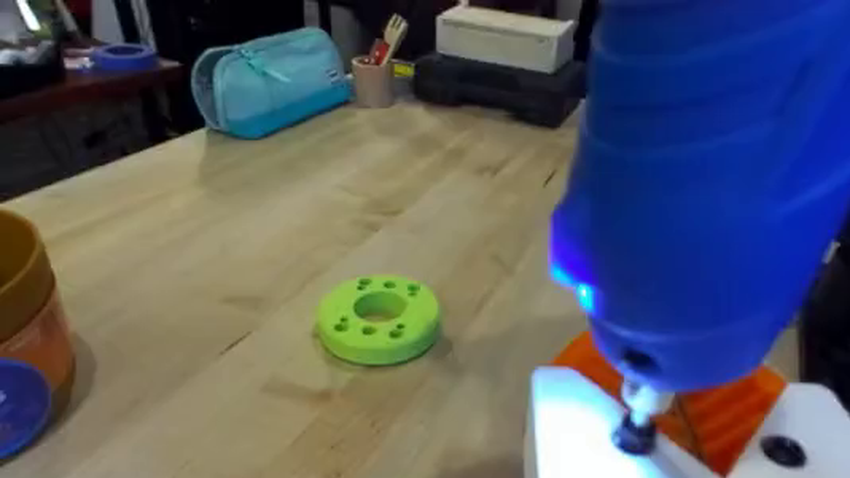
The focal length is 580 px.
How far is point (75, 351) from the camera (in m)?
0.396
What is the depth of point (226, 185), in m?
0.612
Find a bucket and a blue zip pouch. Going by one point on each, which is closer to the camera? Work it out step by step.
Bucket: at (37, 348), depth ~ 31.5 cm
Blue zip pouch: at (266, 82), depth ~ 71.6 cm
Depths: 31.5 < 71.6
Answer: bucket
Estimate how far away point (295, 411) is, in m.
0.369
